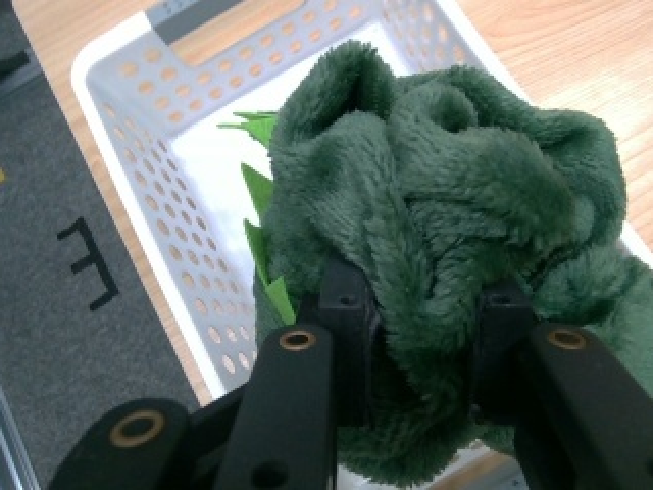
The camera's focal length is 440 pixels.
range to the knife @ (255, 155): Can't see any knife
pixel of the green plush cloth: (460, 205)
